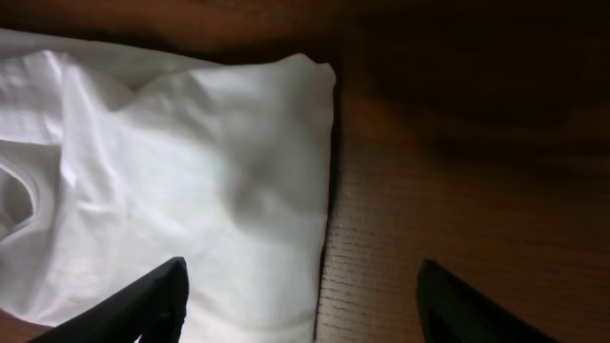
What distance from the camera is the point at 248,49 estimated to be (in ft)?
0.45

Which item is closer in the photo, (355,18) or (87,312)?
(87,312)

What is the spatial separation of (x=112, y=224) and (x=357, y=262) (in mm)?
117

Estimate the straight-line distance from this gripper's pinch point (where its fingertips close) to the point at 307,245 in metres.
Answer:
0.03

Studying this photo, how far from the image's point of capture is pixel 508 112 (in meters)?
0.13

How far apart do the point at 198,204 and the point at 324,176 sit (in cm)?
5.1

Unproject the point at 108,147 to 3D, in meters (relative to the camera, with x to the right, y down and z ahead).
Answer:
(-0.080, -0.010, 0.127)

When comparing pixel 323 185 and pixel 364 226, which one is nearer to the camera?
pixel 323 185

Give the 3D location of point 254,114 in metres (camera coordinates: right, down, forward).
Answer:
(-0.017, -0.020, 0.114)

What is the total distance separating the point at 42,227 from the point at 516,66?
0.22 m

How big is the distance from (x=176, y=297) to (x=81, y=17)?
0.468ft

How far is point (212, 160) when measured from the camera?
11.3 centimetres

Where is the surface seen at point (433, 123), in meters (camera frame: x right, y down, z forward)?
(0.056, -0.020, 0.133)

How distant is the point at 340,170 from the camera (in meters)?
0.14

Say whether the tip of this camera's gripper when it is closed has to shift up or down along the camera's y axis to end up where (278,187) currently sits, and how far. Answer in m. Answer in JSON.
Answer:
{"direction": "up", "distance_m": 0.028}

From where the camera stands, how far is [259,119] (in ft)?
0.38

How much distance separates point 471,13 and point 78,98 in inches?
6.30

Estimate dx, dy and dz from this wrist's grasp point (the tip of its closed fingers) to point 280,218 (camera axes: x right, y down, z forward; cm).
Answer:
(-0.8, -1.6, 2.6)

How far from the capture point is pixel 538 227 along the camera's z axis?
136 millimetres

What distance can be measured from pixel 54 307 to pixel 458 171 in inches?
8.00

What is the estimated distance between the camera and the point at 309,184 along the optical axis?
0.12 metres

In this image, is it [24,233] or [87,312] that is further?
[24,233]

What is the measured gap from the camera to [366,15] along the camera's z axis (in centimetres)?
12.7

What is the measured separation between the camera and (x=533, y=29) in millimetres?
119

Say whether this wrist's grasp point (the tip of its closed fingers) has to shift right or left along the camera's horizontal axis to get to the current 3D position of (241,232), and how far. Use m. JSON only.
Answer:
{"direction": "left", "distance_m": 0.023}
